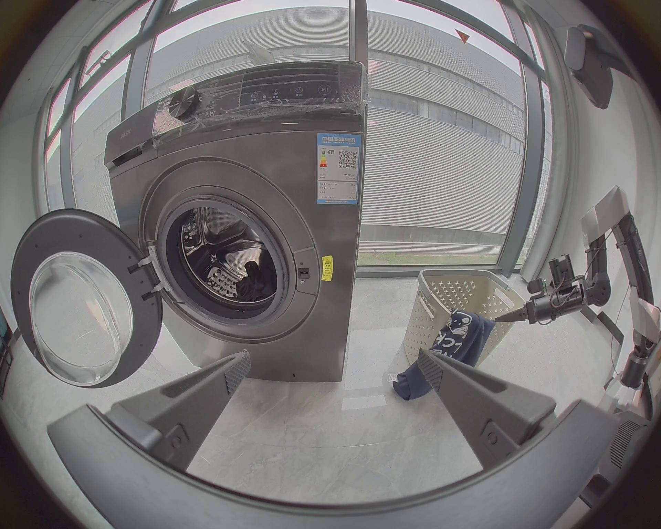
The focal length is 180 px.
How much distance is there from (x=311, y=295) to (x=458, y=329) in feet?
1.256

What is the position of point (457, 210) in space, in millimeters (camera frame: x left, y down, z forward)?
(-908, -379, 1087)

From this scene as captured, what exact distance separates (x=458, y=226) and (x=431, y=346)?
1.070m

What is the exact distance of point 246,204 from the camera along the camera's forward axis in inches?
11.41

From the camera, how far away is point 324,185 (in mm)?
270

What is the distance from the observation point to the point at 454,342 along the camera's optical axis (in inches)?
15.47

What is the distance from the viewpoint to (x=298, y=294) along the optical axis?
1.236ft

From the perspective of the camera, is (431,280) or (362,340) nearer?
(431,280)

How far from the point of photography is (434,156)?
0.908 metres

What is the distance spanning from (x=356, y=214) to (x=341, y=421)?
1.981ft

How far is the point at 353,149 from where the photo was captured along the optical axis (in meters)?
0.244

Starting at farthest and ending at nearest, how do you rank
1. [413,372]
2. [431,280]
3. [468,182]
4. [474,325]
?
1. [468,182]
2. [431,280]
3. [413,372]
4. [474,325]

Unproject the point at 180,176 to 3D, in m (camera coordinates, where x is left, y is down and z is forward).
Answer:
(0.280, -0.163, 0.254)

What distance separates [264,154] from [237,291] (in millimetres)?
436

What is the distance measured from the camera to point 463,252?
126.8 centimetres

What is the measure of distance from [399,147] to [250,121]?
97.1 centimetres

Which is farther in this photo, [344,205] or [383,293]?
[383,293]

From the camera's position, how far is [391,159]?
92.4 cm

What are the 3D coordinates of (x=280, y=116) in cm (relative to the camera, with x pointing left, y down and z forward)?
(7.3, -21.8, 21.2)

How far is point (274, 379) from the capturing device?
0.550m

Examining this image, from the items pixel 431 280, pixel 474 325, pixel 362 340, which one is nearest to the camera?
pixel 474 325

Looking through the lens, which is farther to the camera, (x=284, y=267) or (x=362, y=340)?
(x=362, y=340)

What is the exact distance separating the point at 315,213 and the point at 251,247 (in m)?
0.440
